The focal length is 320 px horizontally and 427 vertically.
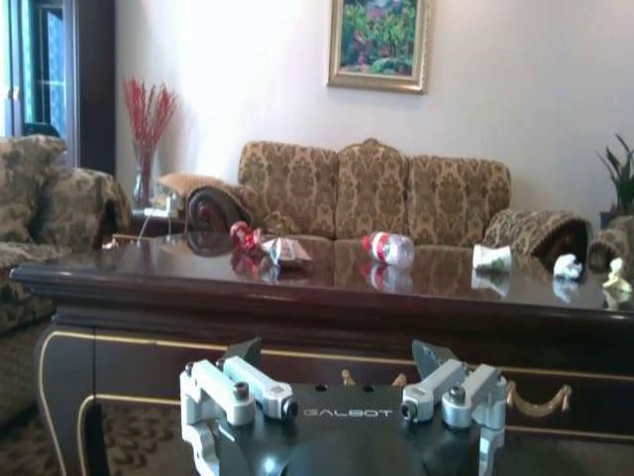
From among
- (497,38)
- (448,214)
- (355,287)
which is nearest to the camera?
(355,287)

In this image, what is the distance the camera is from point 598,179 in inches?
103.46

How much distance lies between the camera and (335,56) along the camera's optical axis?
2.62 m

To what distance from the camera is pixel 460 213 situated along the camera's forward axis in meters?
2.31

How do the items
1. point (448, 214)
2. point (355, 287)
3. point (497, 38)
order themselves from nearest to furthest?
point (355, 287) → point (448, 214) → point (497, 38)

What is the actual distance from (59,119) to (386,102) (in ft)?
8.25

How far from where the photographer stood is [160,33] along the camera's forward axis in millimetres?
2655

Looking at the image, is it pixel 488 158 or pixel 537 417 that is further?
pixel 488 158

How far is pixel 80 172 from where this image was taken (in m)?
1.35

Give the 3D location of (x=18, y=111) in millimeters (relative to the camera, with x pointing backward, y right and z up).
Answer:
(-2314, -2175, 690)

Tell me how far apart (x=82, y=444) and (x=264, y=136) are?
2.25 meters

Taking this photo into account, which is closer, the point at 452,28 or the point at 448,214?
the point at 448,214

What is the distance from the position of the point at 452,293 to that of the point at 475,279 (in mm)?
171

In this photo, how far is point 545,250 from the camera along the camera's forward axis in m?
1.74

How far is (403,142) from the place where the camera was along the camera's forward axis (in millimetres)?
2656

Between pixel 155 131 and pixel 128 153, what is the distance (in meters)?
0.36

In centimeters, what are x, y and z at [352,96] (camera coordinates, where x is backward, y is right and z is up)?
(-265.0, 25.8, 88.4)

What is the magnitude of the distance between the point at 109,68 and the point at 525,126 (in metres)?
3.40

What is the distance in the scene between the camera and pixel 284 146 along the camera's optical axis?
95.47 inches

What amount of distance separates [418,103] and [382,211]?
81.9cm

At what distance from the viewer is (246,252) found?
83.1cm

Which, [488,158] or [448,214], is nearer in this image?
[448,214]

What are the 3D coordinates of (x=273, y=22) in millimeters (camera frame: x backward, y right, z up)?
(-2630, -384, 1335)
